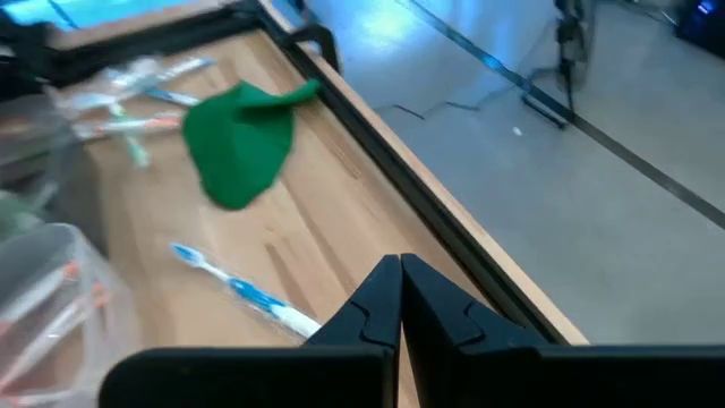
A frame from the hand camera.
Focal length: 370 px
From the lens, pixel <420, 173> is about 37 centimetres away.
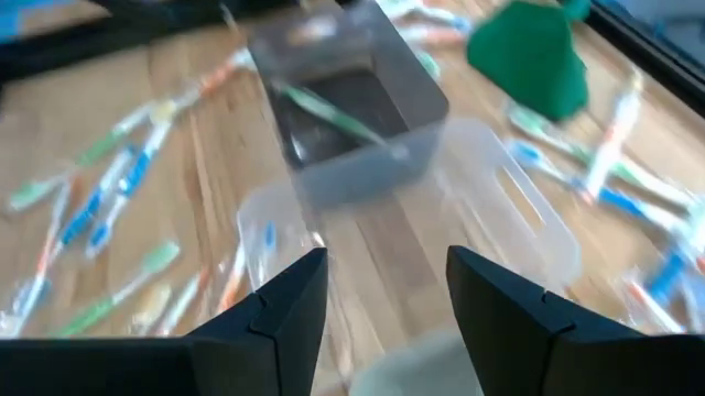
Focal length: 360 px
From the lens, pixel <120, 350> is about 3 centimetres away.
